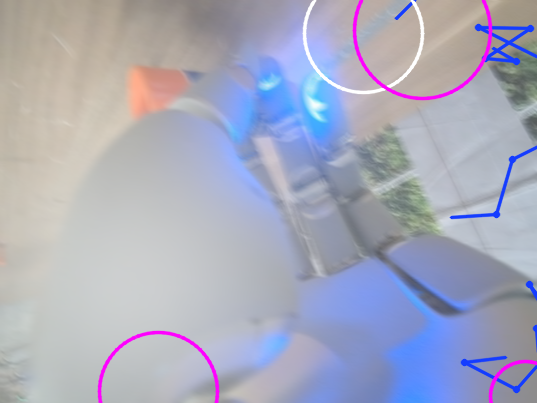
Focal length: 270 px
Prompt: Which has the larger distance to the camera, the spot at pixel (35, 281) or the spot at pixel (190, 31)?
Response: The spot at pixel (35, 281) lies farther out.

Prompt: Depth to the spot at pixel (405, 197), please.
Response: I'd estimate 443 mm.

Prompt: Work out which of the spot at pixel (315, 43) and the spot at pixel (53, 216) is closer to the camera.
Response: The spot at pixel (315, 43) is closer.

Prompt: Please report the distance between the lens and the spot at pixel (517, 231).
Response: About 340 mm.

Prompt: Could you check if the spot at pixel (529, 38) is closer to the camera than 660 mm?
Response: Yes.

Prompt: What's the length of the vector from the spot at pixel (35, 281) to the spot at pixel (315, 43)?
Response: 737 mm or so.

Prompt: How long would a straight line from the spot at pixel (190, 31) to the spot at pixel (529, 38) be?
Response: About 421 mm, straight-line.

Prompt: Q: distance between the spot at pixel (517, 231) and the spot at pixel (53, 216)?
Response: Best guess: 611 mm.

